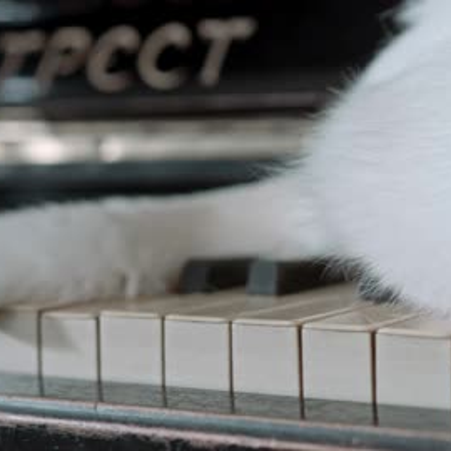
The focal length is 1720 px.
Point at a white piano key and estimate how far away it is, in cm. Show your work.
Location: (212, 338)
Edge pixels: (166, 366), (343, 288)
Span in the image = √((343 - 166)² + (366 - 288)²) = 193 px
Physical span ≈ 6.6 cm
Depth = focal length × physical span / span in the image = 1720 × 6.6 / 193 = 58.8 cm
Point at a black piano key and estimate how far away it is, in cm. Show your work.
Location: (289, 276)
Edge pixels: (248, 279), (339, 274)
Span in the image = √((339 - 248)² + (279 - 274)²) = 91 px
Physical span ≈ 3.6 cm
Depth = focal length × physical span / span in the image = 1720 × 3.6 / 91 = 68.0 cm
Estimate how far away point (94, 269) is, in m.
0.666
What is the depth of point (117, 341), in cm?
60.2
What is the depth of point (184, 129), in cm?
88.7
